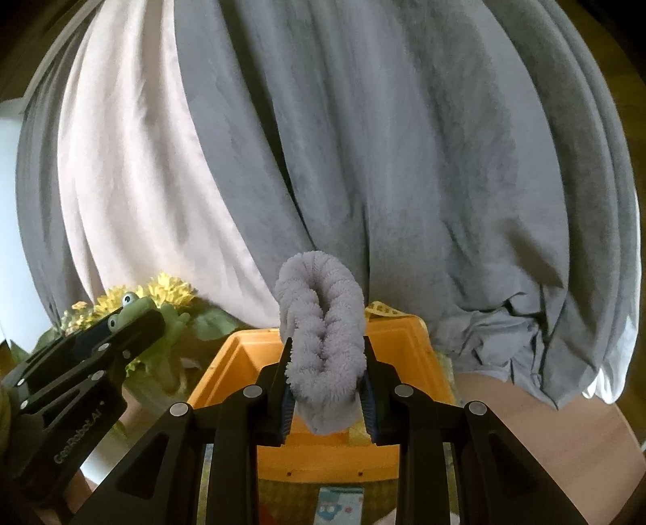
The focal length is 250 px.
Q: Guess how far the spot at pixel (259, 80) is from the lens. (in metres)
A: 0.26
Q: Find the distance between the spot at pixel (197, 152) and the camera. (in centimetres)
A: 37
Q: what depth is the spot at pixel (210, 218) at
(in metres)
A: 0.42
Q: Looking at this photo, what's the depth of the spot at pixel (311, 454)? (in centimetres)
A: 27
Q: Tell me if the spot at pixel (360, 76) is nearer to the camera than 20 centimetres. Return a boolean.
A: False
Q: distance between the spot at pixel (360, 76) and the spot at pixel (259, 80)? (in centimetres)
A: 14
